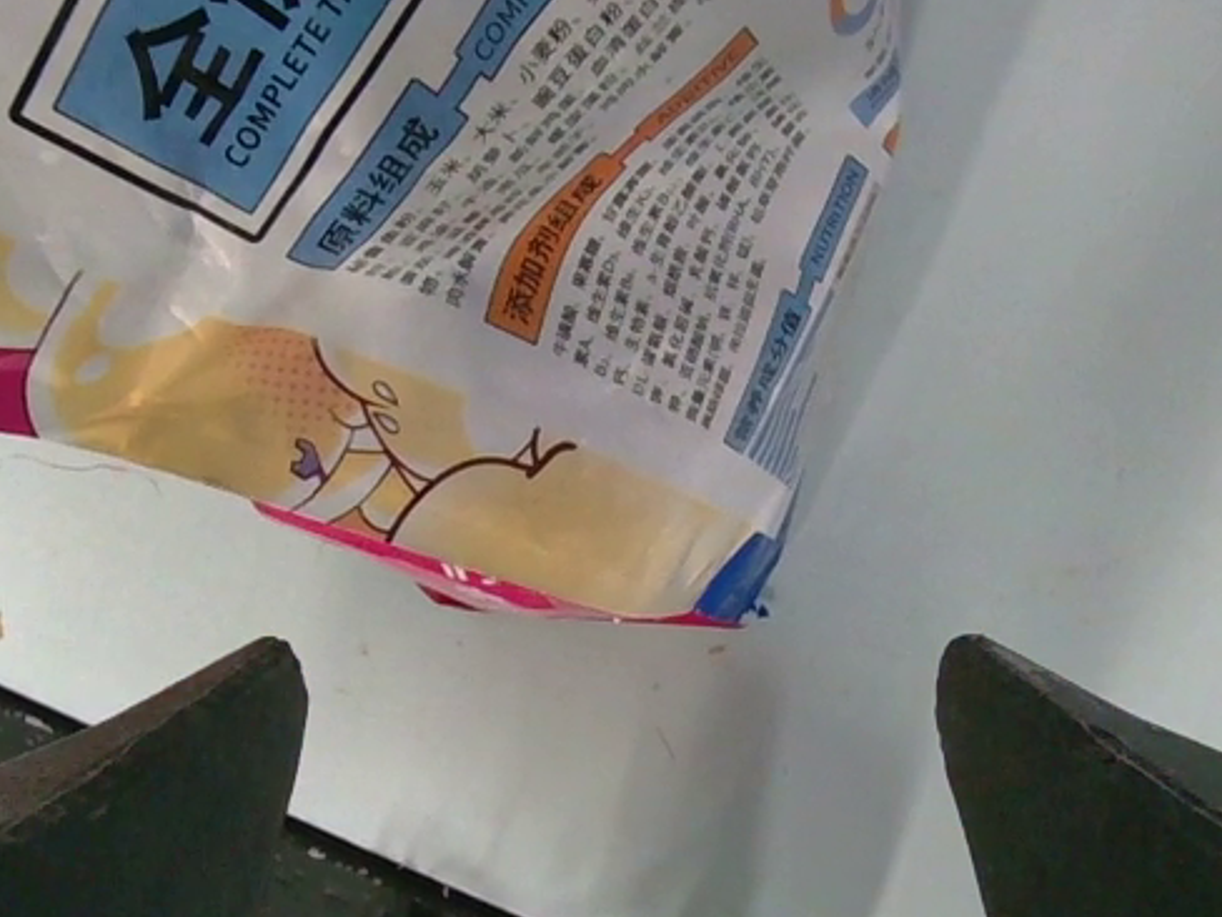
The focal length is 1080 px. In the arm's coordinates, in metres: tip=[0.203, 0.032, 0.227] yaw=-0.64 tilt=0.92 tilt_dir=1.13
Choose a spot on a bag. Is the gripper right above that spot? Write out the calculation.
Bag: pixel (349, 214)
Where the gripper would land: (790, 587)
Error right in the image ≈ -0.040 m
Error up in the image ≈ 0.064 m
Image right, in the arm's axes = (cos(yaw), sin(yaw)) = (cos(-0.64), sin(-0.64)) = (0.802, -0.597)
Image up, in the arm's axes = (-sin(yaw), cos(yaw)) = (0.597, 0.802)
Move = error right × image right + error up × image up = -0.040 × (0.802, -0.597) + 0.064 × (0.597, 0.802) = (0.006, 0.075) m
Target = tip + move = (0.203, 0.032) + (0.006, 0.075) = (0.209, 0.107) m
Distance to move = √(0.006² + 0.075²) = 0.075 m
Lined up (within 0.02 m)? 0.075 ≥ 0.02, so no
